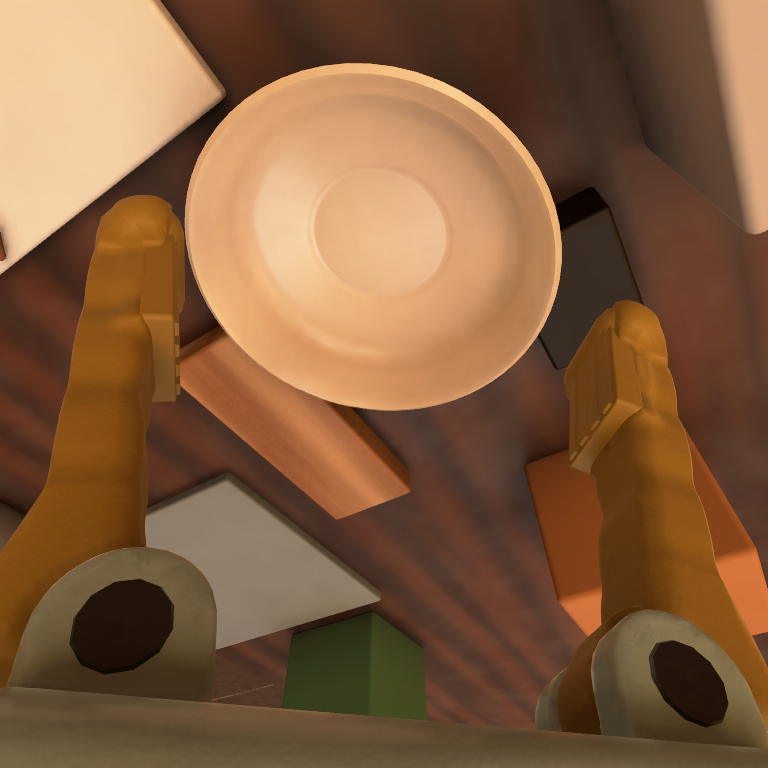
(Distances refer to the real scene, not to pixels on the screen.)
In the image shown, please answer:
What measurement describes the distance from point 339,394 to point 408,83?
11.3 cm

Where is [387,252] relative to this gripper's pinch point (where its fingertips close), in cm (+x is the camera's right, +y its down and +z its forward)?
(-0.1, -2.7, 6.0)

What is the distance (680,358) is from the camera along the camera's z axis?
241 millimetres

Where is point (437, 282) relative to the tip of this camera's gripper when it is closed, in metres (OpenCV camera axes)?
(0.018, -0.017, 0.064)

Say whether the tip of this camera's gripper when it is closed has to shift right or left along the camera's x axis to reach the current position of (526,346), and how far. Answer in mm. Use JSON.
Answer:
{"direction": "right", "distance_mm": 46}

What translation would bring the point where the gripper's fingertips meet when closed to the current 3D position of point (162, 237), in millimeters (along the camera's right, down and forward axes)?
(-48, -9, -26)

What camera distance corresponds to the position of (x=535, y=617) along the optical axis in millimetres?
409

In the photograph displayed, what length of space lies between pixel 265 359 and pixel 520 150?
11.5 centimetres

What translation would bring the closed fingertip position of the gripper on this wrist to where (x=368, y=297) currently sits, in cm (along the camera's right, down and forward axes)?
(-0.9, -1.3, 7.4)

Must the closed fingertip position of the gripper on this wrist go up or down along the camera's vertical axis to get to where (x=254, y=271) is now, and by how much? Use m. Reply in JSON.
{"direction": "up", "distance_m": 0.021}

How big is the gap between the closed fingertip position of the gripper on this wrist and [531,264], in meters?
0.060

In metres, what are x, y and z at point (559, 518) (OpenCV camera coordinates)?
(0.085, 0.065, 0.255)

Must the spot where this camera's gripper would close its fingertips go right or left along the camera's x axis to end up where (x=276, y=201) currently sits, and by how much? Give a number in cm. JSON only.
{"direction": "left", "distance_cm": 4.0}

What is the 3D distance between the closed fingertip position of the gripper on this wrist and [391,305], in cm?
7.4

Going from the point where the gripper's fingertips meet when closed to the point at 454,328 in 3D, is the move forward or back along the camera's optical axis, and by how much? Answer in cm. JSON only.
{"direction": "forward", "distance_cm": 7.0}

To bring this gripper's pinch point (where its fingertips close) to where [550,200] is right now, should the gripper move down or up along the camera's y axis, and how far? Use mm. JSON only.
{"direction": "up", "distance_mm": 29}

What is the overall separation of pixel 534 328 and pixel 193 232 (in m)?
0.114

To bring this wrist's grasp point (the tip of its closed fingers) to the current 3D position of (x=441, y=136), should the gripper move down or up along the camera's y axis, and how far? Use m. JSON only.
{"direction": "up", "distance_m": 0.054}

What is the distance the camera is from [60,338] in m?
0.234

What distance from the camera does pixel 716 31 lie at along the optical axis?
0.331 feet
